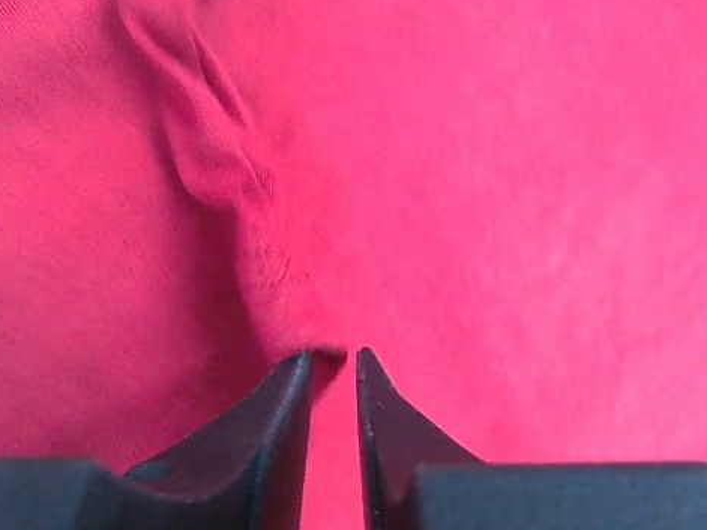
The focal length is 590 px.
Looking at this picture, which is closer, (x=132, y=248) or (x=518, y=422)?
(x=132, y=248)

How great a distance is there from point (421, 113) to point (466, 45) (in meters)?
0.026

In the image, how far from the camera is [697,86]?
0.742ft

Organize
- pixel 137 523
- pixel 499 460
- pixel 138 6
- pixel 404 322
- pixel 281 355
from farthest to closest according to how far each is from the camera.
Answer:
pixel 499 460, pixel 404 322, pixel 281 355, pixel 138 6, pixel 137 523

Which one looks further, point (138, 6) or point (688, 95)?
point (688, 95)

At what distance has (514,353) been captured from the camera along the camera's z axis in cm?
20.3

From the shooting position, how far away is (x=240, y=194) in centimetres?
14.2

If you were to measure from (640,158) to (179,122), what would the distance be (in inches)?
6.61

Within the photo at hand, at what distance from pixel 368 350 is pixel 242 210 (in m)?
0.045

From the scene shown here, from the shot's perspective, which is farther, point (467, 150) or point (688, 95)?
point (688, 95)

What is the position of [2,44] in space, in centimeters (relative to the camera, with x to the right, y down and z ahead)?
(-7.3, -4.6, 12.2)

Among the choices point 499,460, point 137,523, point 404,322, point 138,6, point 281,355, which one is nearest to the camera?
point 137,523

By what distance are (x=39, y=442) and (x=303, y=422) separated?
0.064 metres

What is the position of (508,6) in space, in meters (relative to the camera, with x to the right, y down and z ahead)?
(0.047, -0.079, 0.181)

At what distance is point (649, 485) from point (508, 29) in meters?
0.175

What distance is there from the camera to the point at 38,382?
134mm

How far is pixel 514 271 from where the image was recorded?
198mm

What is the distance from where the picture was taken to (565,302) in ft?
0.693

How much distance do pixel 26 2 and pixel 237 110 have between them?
0.048 metres

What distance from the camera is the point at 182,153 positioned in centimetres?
13.7

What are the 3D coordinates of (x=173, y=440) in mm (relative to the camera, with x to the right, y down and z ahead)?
(-46, 45, 147)

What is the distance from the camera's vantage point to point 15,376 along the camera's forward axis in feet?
0.432

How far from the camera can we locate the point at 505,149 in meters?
0.189
